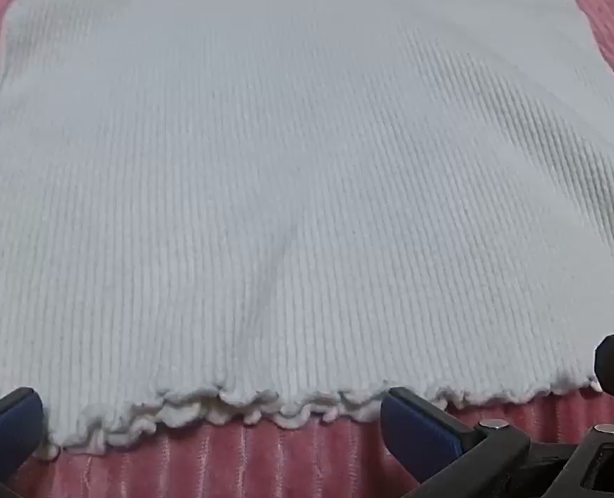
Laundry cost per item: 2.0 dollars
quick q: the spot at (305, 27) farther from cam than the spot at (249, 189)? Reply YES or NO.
YES

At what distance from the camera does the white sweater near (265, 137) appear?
about 223 millimetres

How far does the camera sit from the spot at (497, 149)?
about 237 millimetres

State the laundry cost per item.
2.0 dollars

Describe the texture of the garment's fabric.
The fabric has fine, raised parallel ribs.

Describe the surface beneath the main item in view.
It is a soft-looking pink fabric with ridges.

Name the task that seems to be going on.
Handling or folding a garment

